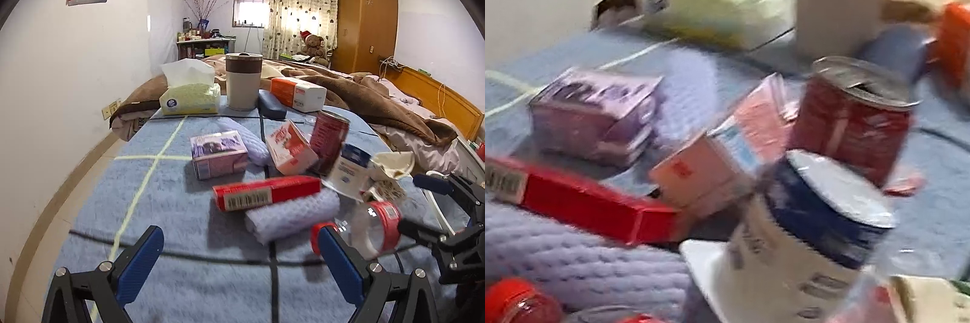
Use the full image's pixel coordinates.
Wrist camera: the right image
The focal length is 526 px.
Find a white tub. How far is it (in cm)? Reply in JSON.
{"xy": [808, 256], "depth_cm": 17.5}
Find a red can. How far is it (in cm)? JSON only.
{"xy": [854, 128], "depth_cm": 20.0}
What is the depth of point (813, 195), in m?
0.17
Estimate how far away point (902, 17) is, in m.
0.73
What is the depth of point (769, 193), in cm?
18.2
